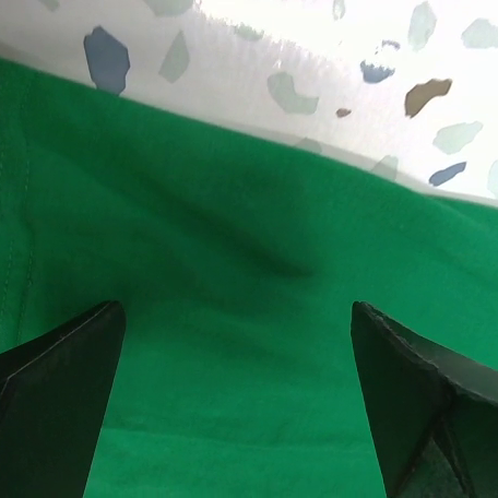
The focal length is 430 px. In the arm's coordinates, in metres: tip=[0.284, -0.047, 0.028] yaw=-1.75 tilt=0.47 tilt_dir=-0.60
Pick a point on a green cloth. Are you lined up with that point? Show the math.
Green cloth: at (236, 244)
Going straight down, the gripper lands at: (229, 288)
Offset right in the picture ≈ 0.004 m
Offset up in the picture ≈ 0.018 m
Picture right, in the arm's axes = (cos(yaw), sin(yaw)) = (cos(-1.75), sin(-1.75)) = (-0.178, -0.984)
Picture up, in the arm's axes = (-sin(yaw), cos(yaw)) = (0.984, -0.178)
Move = offset right * picture right + offset up * picture up = 0.004 * (-0.178, -0.984) + 0.018 * (0.984, -0.178) = (0.017, -0.007) m
Target = tip + move = (0.284, -0.047) + (0.017, -0.007) = (0.301, -0.054) m
Distance to move = sqrt(0.017^2 + (-0.007)^2) = 0.018 m
Lined up (within 0.02 m)? 0.018 < 0.02, so yes
